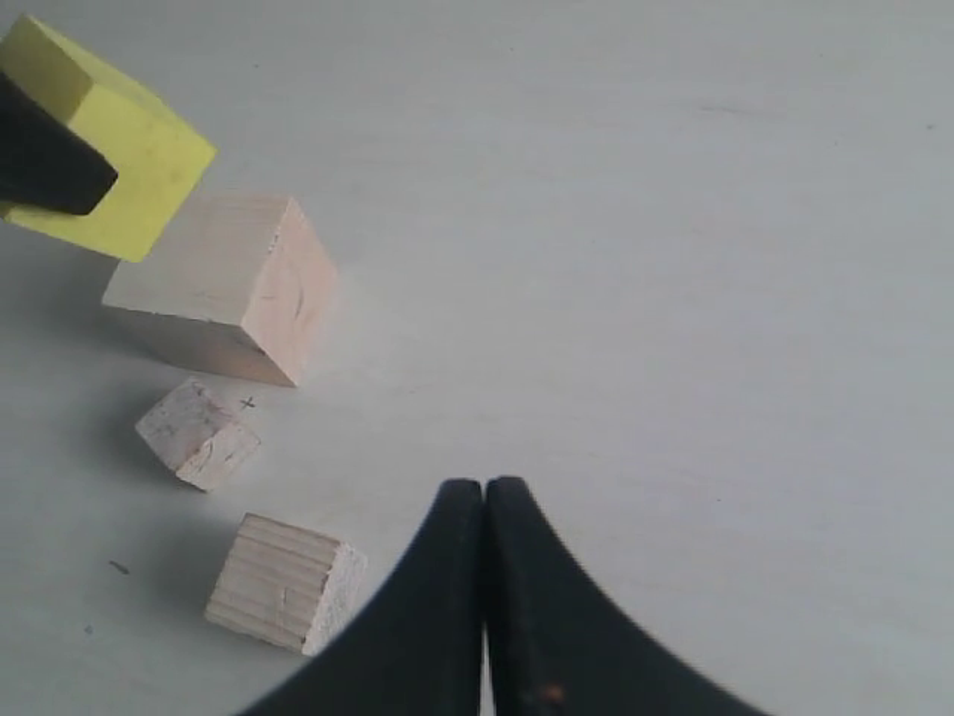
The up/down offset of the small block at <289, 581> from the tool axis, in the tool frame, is 14.8 cm down.
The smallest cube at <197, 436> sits 29.6 cm from the gripper's fingertips.
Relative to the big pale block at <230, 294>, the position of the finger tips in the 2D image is lower.
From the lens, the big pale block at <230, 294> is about 36.4 cm away.
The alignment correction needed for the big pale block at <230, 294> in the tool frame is 11.9 cm left and 3.8 cm down.
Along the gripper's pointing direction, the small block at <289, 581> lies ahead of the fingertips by 17.1 cm.
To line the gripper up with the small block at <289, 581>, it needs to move 8.2 cm left.
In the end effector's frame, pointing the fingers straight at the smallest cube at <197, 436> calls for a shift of 14.1 cm left and 11.0 cm down.
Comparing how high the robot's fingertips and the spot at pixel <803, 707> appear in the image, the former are higher.
